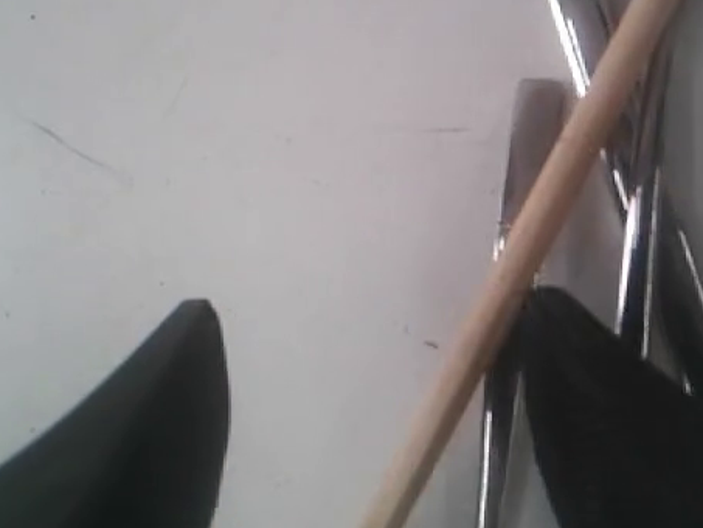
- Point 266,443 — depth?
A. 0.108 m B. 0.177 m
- B
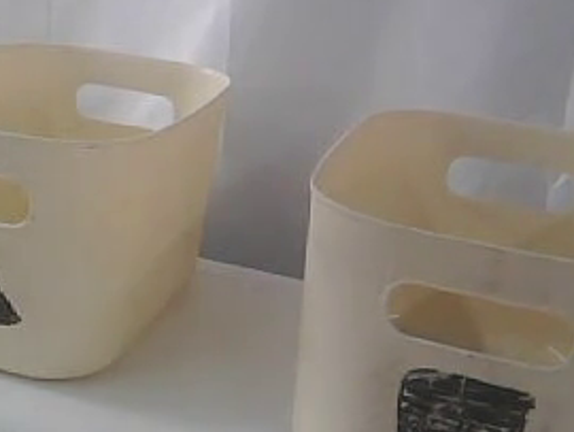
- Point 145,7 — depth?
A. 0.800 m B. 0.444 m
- A
